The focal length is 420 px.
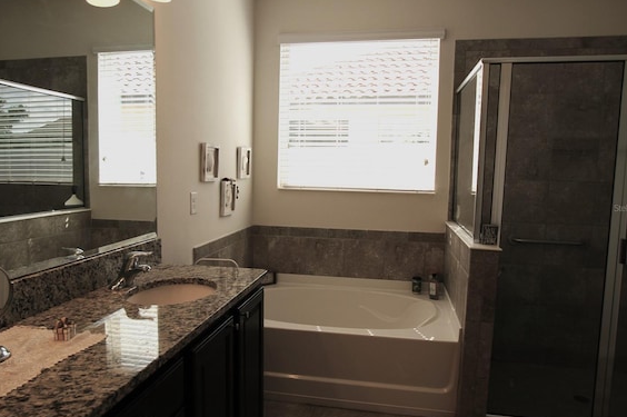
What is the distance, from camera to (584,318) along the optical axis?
103 inches

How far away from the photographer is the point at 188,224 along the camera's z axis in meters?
2.31

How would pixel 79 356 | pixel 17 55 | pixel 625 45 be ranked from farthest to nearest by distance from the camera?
pixel 625 45
pixel 17 55
pixel 79 356

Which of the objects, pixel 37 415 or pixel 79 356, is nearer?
pixel 37 415

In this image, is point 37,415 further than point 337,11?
No

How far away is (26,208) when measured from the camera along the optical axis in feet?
4.28

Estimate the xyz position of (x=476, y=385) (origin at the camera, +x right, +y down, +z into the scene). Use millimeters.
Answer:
(891, 969, 2366)

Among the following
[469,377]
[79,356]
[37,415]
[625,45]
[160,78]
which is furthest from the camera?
[625,45]

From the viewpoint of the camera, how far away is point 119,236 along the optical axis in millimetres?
1795

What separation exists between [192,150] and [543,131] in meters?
2.09

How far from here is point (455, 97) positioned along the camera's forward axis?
3165 mm

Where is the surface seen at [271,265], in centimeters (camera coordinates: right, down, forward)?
(-34, 47, 348)

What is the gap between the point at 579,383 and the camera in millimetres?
2580

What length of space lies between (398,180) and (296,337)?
4.79 ft

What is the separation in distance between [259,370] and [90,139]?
1234mm

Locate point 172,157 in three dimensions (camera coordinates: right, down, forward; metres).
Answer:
(-0.71, -0.26, 2.11)

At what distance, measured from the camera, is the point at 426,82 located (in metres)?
3.22

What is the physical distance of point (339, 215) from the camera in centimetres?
339

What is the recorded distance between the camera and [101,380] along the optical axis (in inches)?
36.0

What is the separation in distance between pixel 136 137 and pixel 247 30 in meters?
1.68

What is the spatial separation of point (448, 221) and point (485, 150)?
0.92 metres

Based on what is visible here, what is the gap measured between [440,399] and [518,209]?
122 centimetres

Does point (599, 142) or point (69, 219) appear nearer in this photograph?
point (69, 219)
